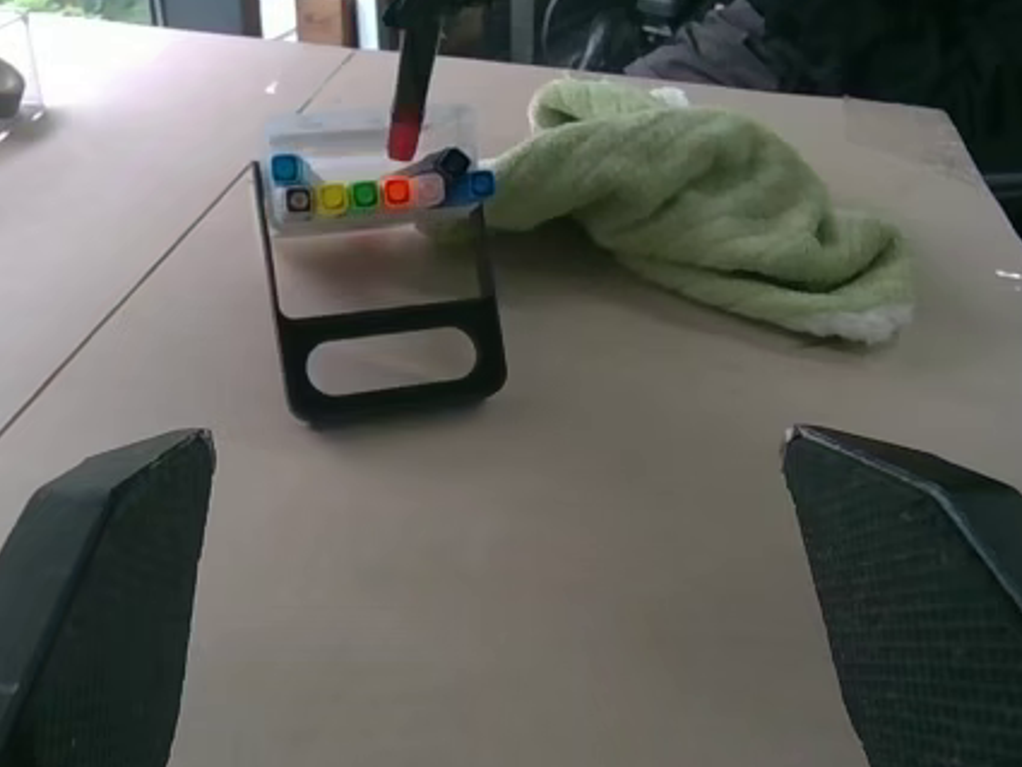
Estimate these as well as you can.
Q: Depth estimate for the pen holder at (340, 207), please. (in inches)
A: The camera is 11.5 inches from the pen holder at (340, 207).
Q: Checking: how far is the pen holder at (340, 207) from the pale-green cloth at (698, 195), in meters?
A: Somewhere around 0.166 meters.
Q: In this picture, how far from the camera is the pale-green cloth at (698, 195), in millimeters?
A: Maybe 383 millimeters.
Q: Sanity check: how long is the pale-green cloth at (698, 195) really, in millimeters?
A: Roughly 159 millimeters at its longest.
